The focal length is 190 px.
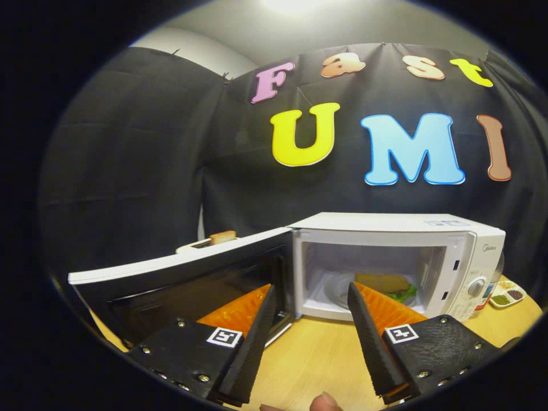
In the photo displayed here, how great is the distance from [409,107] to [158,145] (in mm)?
1107

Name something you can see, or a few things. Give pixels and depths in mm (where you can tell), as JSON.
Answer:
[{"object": "wooden table", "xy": [317, 357]}, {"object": "microwave door", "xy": [180, 279], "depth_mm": 147}, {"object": "small divided tray", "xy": [507, 297]}, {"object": "food", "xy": [387, 284], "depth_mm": 290}]

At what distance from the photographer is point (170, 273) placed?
0.457 feet

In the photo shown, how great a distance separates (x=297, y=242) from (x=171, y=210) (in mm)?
789

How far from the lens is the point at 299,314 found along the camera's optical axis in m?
0.334

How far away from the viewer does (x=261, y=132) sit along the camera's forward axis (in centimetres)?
79.8

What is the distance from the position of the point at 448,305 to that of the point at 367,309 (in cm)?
27.1

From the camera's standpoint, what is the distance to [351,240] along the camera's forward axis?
27.1 centimetres

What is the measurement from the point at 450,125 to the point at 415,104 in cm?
15.9

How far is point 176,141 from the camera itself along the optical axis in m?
0.849

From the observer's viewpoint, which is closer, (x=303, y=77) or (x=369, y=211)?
(x=369, y=211)

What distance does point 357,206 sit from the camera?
1.899 ft

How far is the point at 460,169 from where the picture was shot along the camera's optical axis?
360 mm

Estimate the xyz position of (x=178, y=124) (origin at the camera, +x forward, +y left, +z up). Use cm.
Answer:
(84.3, 54.7, 50.1)

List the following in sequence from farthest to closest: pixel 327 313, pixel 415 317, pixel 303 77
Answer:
pixel 303 77, pixel 327 313, pixel 415 317

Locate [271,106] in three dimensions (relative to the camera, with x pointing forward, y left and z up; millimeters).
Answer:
(789, 37, 546)

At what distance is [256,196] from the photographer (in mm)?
805
